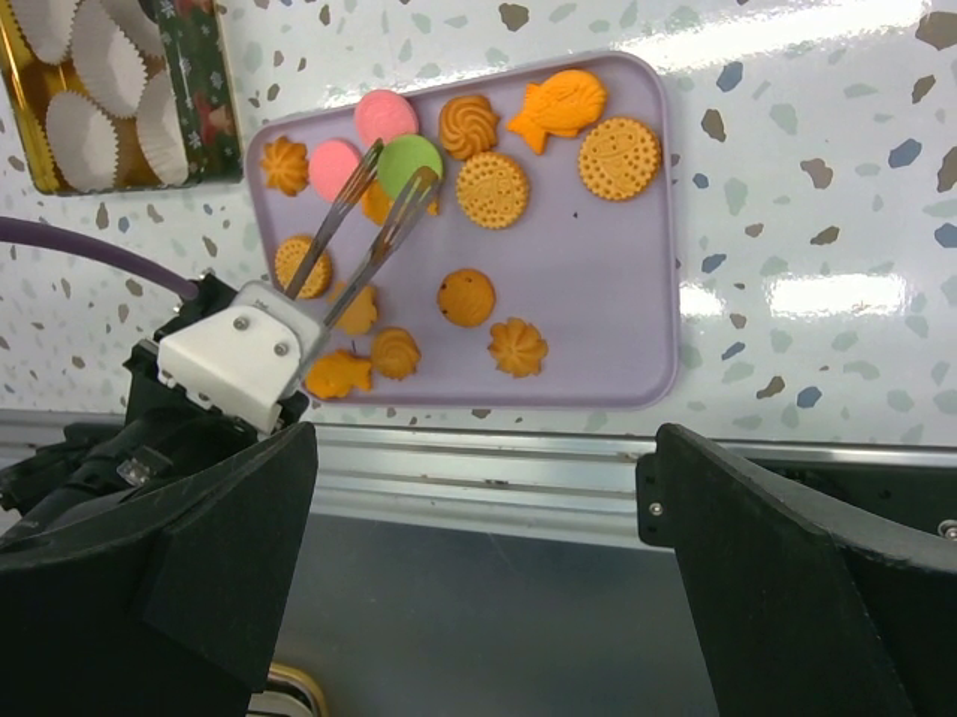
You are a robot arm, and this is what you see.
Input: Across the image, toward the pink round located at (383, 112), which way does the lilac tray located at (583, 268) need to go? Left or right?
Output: left
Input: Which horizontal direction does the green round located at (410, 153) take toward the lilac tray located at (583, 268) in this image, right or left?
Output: right
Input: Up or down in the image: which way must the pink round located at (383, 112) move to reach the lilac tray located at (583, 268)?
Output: down
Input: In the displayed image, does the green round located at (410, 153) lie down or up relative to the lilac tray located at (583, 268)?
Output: up
